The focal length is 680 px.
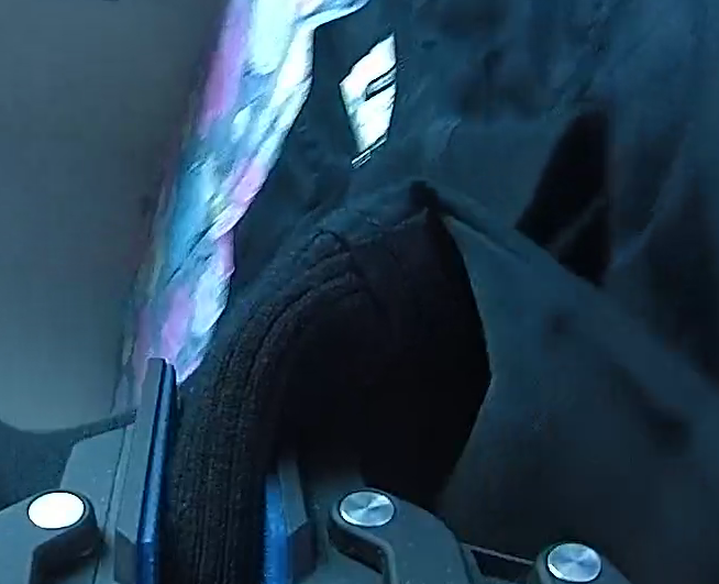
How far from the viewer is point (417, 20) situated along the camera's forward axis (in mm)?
299

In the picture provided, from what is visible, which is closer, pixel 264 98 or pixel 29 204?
pixel 264 98

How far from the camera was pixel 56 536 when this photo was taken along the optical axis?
0.067 meters

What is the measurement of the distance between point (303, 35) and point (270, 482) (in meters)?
0.473

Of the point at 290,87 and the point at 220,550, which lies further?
the point at 290,87

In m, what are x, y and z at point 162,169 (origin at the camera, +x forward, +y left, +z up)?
(1.224, 0.370, 0.229)

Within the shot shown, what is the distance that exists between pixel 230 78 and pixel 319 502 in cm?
70.2

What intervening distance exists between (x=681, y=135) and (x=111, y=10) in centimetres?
109.9

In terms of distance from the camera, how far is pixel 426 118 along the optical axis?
0.274m

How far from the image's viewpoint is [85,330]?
1287 mm

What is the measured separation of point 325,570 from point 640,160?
0.355ft

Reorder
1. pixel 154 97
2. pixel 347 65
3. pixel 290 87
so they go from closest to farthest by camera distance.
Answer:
pixel 347 65
pixel 290 87
pixel 154 97

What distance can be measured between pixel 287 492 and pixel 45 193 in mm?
1414

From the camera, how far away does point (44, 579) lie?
0.208 feet

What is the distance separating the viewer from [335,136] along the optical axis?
404mm

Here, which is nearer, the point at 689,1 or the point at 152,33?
the point at 689,1

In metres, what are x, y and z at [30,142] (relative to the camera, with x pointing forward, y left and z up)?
(1.321, 0.711, 0.320)

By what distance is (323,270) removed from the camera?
9.3 centimetres

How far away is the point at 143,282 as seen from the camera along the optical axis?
1114 millimetres

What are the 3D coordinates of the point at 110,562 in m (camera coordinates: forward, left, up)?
(0.069, 0.027, -0.032)

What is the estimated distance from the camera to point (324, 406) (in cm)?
9.4

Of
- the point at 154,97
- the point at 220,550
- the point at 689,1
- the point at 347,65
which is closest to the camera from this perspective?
the point at 220,550

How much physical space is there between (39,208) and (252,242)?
99.6 centimetres
